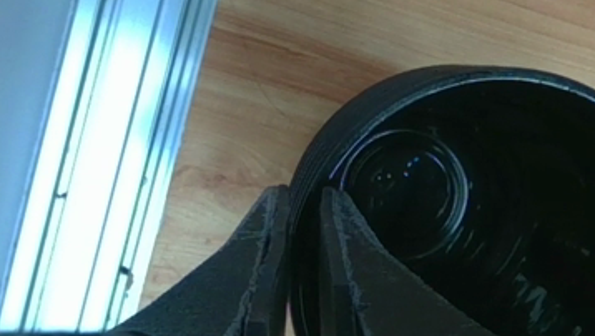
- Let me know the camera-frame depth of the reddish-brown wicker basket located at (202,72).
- The camera can't see the reddish-brown wicker basket from here.
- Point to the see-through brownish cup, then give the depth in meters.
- I can't answer that: there isn't a see-through brownish cup in the photo.
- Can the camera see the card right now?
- no
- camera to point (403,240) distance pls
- It's 0.227m away.
